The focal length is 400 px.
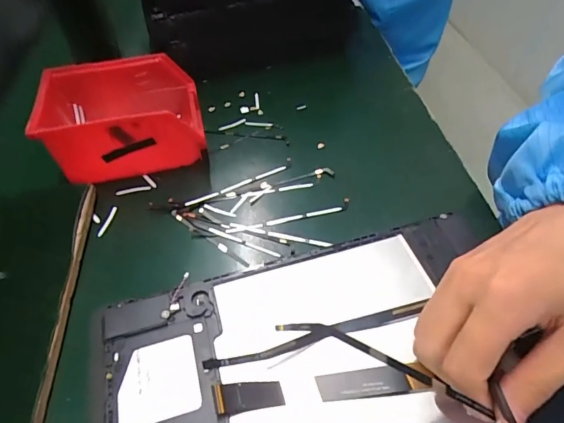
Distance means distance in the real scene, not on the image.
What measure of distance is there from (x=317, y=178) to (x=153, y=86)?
203mm

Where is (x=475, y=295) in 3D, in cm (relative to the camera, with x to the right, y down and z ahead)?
(8.9, 3.9, 18.5)

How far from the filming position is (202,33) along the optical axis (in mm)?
505

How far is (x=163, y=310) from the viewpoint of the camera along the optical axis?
0.239 metres

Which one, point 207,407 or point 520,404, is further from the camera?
point 207,407

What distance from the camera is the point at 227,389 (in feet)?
0.676

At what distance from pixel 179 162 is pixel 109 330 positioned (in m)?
0.199

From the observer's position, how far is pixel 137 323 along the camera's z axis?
23.3 centimetres

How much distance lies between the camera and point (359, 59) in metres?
0.521

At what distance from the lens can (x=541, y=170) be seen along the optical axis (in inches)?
8.67

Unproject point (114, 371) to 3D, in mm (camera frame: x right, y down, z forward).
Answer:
(-92, 87, 219)

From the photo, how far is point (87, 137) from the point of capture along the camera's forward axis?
35.0 cm

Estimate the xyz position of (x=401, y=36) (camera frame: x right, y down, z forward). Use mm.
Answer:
(253, -369, 846)

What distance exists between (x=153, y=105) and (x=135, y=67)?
0.047 meters

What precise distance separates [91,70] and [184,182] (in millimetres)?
148

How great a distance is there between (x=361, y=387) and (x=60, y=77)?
0.397m

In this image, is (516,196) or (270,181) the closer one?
(516,196)

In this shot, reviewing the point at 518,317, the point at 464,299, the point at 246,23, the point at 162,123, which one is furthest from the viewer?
the point at 246,23

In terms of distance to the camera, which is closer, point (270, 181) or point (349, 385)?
point (349, 385)

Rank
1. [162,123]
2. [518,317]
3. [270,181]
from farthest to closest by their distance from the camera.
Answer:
1. [270,181]
2. [162,123]
3. [518,317]

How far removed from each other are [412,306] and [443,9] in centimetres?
83.3

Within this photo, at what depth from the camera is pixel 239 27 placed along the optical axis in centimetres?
50.0

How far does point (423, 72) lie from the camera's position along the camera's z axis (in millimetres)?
918
